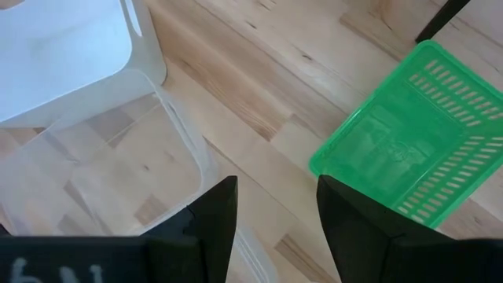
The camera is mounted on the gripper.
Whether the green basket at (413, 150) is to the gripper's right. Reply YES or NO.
YES
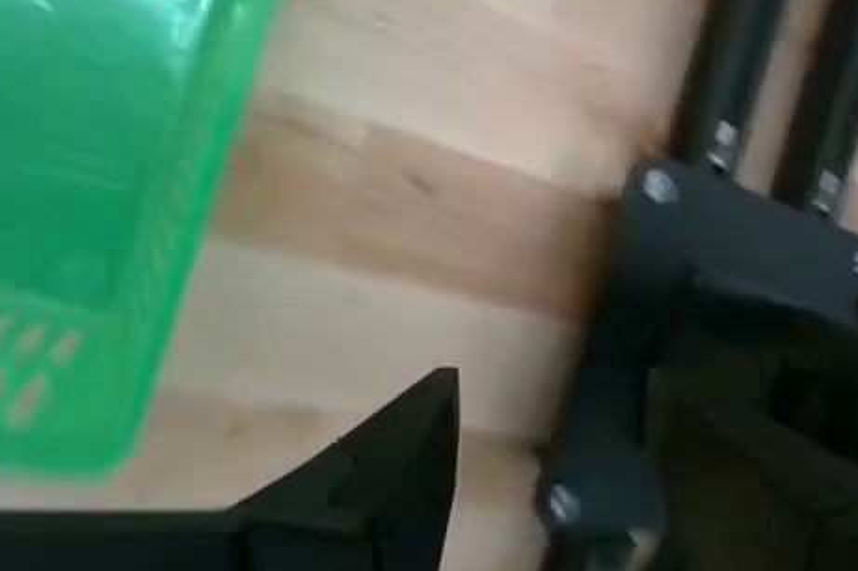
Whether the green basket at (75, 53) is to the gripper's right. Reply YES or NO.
NO
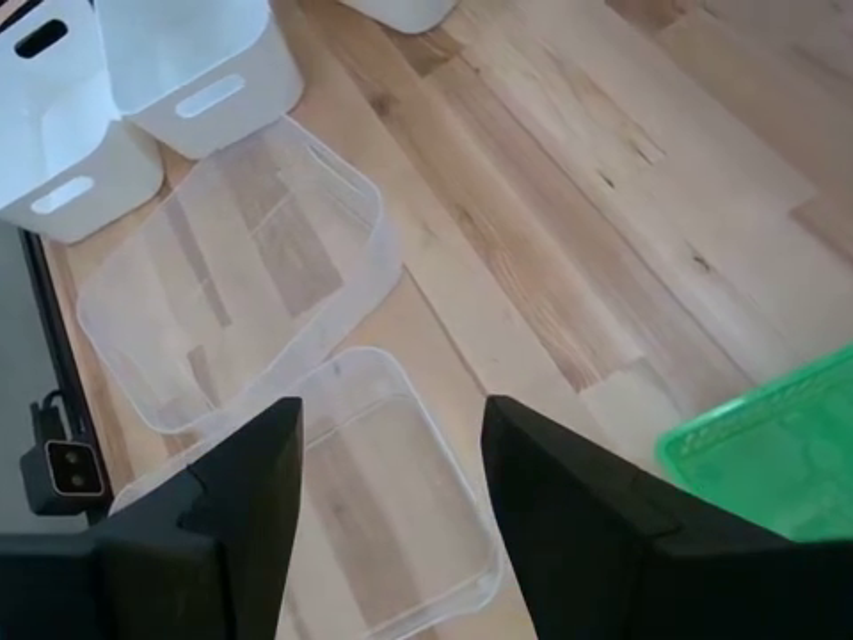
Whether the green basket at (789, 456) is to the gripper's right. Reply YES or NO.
YES
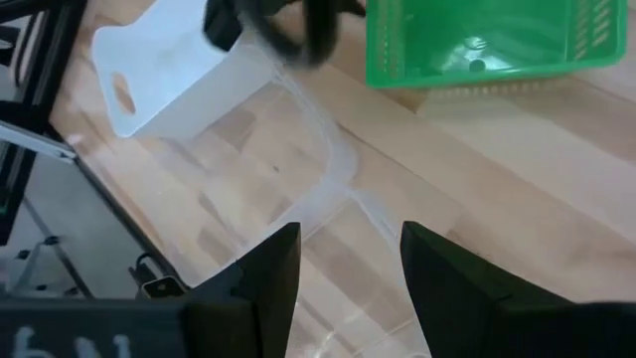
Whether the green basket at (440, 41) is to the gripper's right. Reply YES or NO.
YES
